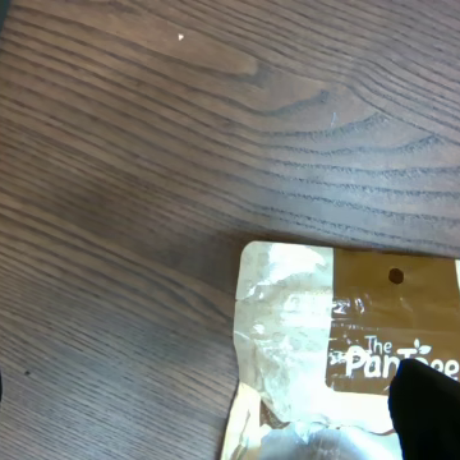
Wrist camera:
fingertip-to-snack bag seen at [345, 312] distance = 12.0 cm.
